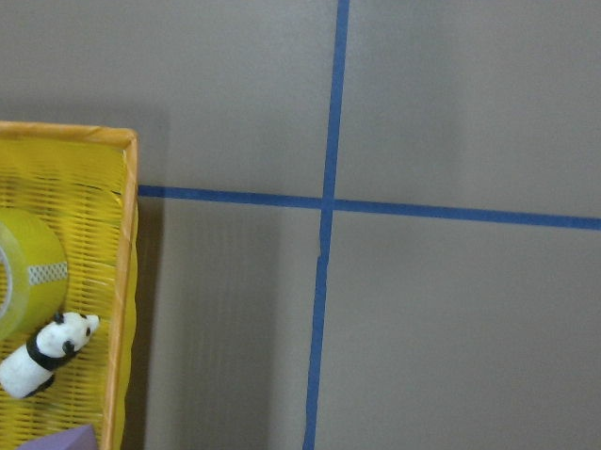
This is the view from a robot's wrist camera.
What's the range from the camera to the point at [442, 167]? Approximately 37.4 cm.
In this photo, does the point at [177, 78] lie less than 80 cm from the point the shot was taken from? Yes.
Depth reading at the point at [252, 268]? I'd say 38.2 cm.
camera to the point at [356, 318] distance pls 37.5 cm, roughly.
